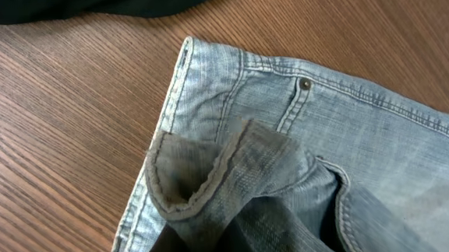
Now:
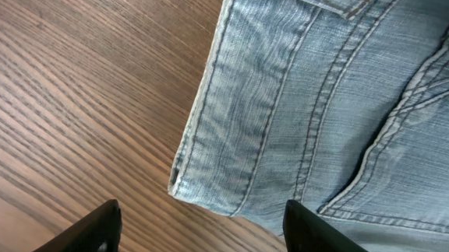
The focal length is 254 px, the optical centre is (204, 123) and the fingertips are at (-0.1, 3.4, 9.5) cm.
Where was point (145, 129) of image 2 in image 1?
[69, 181]
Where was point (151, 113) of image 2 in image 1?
[76, 167]
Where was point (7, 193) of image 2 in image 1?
out of view
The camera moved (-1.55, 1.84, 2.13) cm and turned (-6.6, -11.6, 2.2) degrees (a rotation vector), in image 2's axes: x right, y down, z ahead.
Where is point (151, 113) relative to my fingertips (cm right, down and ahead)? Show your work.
In image 1: (76, 167)
Lens distortion: small
Without the rotation = (76, 167) rotated by (6.6, 11.6, -2.2) degrees = (138, 139)
Parallax in y = 139 − 113 = 26 px
Pixels from centre = 139 − 123 = 16 px
Depth = (focal length × move down − pixels from centre × move ahead) / parallax = (254 × 1.84 − 16 × 2.13) / 26 = (467.36 − 34.08) / 26 = 433.28 / 26 = 16.7 cm
Right of the camera = (x − centre x) × depth / focal length = (151 − 204) × 16.7 / 254 = -3.5 cm
Down from the camera = (y − centre y) × depth / focal length = (113 − 123) × 16.7 / 254 = -0.7 cm
Offset = (right, down, depth) − fingertips = (-3.5, -0.7, 16.7) − (-0.1, 3.4, 9.5) = (-3.4, -4.1, 7.2) cm
Between the fingers? no
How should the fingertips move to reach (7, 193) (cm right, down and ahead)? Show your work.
In image 1: out of view, so can't triangulate
Estimated depth ≈ 18.6 cm
Right of the camera ≈ -14.7 cm
Down from the camera ≈ 5.2 cm
Offset = (right, down, depth) − fingertips = (-14.7, 5.2, 18.6) − (-0.1, 3.4, 9.5) = (-14.6, 1.8, 9.1) cm
Between the fingers? no
